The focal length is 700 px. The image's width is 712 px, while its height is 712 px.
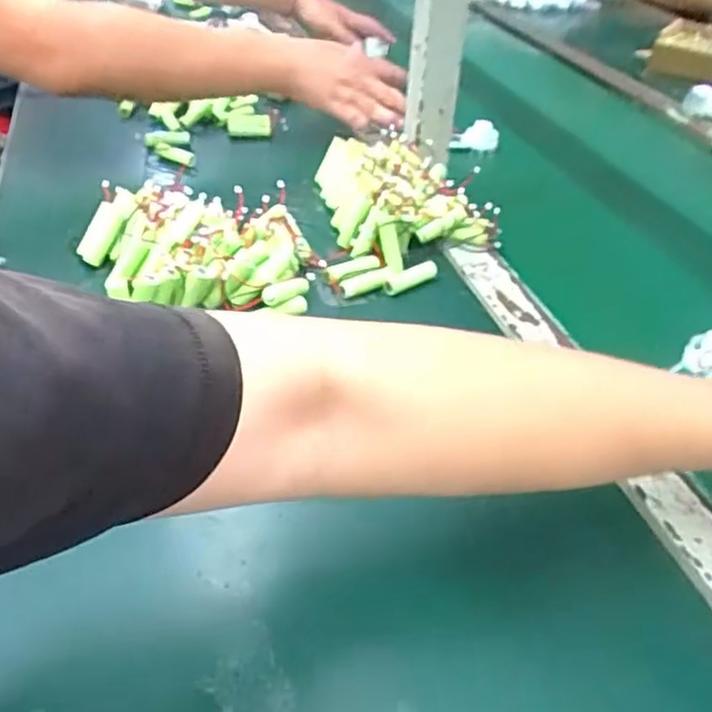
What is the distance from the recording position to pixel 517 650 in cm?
36.4

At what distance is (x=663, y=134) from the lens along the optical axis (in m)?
1.008

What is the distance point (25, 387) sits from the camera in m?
0.208

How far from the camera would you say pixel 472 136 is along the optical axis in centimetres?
86.7

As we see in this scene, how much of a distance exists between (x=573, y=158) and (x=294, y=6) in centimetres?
54.4

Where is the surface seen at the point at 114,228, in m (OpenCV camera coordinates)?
(-0.201, -0.106, 0.581)

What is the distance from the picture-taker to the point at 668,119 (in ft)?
3.312

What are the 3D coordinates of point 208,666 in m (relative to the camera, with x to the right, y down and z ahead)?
(-0.070, 0.146, 0.329)

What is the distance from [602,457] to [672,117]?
84.2 centimetres

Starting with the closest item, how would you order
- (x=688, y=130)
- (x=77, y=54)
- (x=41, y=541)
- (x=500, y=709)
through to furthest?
(x=41, y=541) → (x=500, y=709) → (x=77, y=54) → (x=688, y=130)

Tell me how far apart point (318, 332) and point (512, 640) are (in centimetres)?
19.8

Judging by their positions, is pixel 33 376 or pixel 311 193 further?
pixel 311 193

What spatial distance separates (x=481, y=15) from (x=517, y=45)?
0.168 meters

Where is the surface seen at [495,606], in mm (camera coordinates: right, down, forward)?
(77, 138, 384)

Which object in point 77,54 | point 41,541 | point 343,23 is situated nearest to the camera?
point 41,541

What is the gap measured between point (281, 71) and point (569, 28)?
116.9 centimetres

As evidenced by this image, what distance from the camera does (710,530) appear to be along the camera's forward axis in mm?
410

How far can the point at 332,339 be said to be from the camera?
0.308m

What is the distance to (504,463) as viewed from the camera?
13.03 inches

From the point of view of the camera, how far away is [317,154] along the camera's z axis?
0.751m

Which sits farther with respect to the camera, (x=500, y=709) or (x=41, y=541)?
(x=500, y=709)

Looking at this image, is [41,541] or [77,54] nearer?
[41,541]

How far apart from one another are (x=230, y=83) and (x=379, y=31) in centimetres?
51.0
